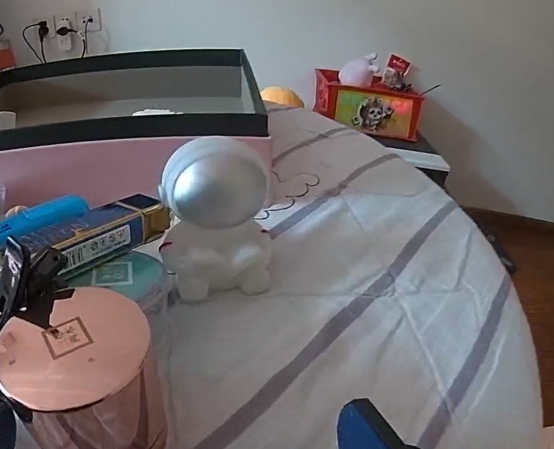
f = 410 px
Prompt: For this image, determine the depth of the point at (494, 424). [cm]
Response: 13.6 centimeters.

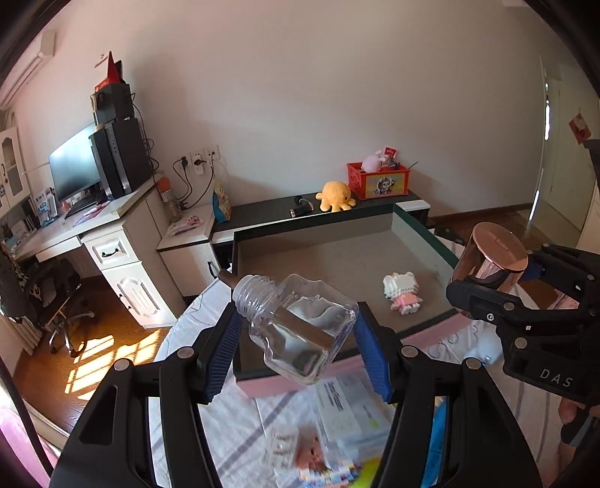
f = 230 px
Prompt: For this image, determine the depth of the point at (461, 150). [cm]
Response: 133.8 centimeters.

